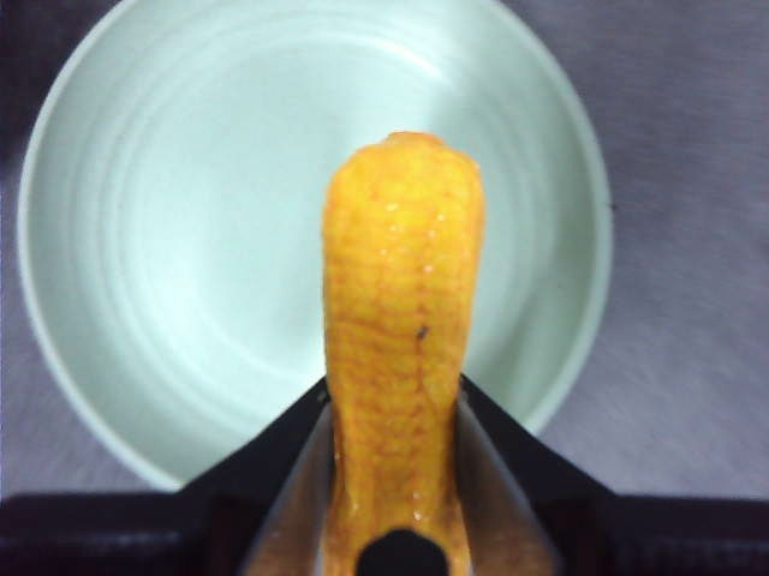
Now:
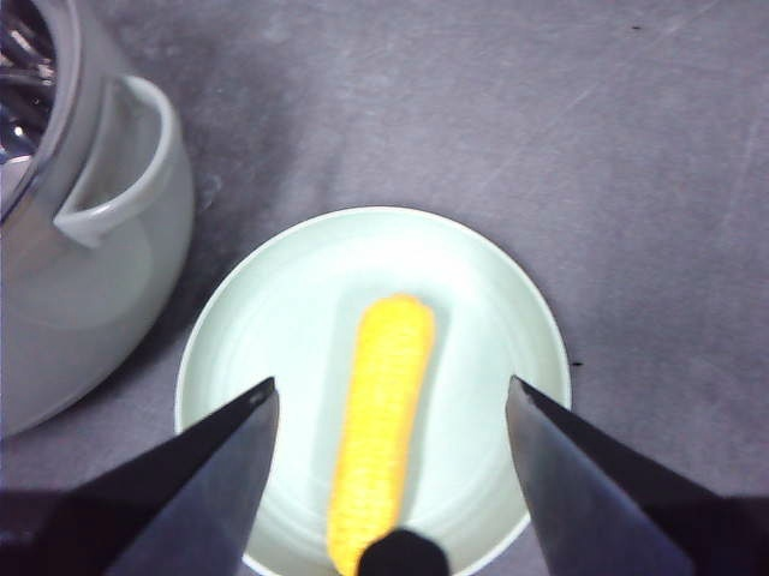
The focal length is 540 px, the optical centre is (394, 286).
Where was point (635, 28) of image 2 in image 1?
out of view
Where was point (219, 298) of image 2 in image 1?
[65, 94]
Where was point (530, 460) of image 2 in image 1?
on the gripper
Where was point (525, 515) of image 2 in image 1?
[528, 411]
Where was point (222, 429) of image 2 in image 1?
on the gripper
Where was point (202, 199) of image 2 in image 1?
out of view
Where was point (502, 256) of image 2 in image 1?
[528, 40]
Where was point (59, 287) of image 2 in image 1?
out of view
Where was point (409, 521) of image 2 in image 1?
hidden
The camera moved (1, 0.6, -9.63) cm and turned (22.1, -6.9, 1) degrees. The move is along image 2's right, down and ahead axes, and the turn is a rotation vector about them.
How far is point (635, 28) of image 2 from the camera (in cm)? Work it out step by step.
In image 1: out of view, so can't triangulate
Estimated depth ≈ 38.3 cm
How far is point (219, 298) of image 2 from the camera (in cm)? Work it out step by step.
In image 1: (65, 94)
Lens distortion: small
With the camera's turn undone = (65, 94) rotated by (-22.1, 6.9, -1) degrees = (162, 319)
Shift in x = 162 - 219 = -57 px
Pixels from centre = 162 - 394 = -232 px
Depth = (focal length * move right - pixels from centre * move ahead) / shift = (540 * 1 - (-232) * (-9.63)) / (-57) = (540 - 2234.16) / (-57) = -1694.16 / (-57) = 29.7 cm
